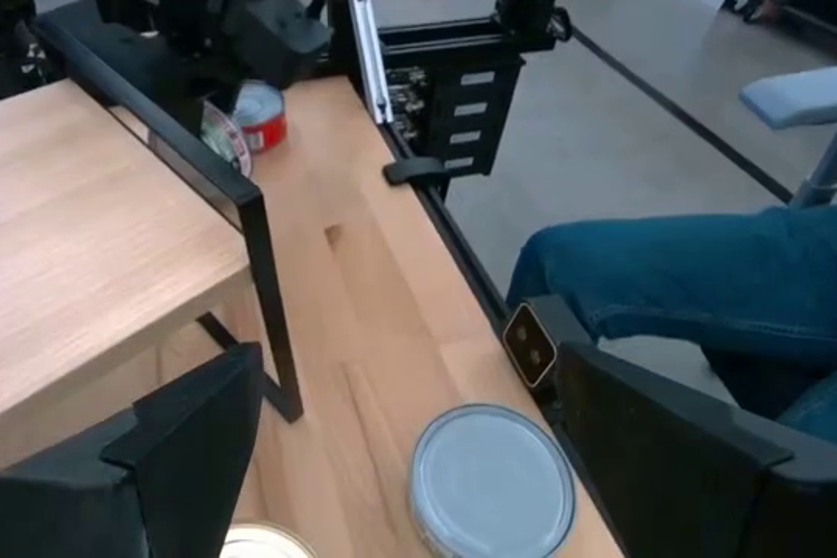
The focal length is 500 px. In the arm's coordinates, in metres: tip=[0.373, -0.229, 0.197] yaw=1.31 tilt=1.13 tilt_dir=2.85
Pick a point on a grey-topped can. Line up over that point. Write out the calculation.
Grey-topped can: pixel (493, 481)
Going straight down, the gripper lands at: (381, 479)
Gap right in the image ≈ 0.070 m
Gap up in the image ≈ 0.049 m
Image right, in the arm's axes = (cos(yaw), sin(yaw)) = (cos(1.31), sin(1.31)) = (0.258, 0.966)
Image up, in the arm's axes = (-sin(yaw), cos(yaw)) = (-0.966, 0.258)
Move = gap right · image right + gap up · image up = 0.070 · (0.258, 0.966) + 0.049 · (-0.966, 0.258) = (-0.029, 0.080) m
Goal = tip + move = (0.373, -0.229) + (-0.029, 0.080) = (0.344, -0.149) m
Length of the move = √((-0.029)² + 0.080²) = 0.085 m
Lined up before moving (within 0.02 m)? 0.085 ≥ 0.02, so no
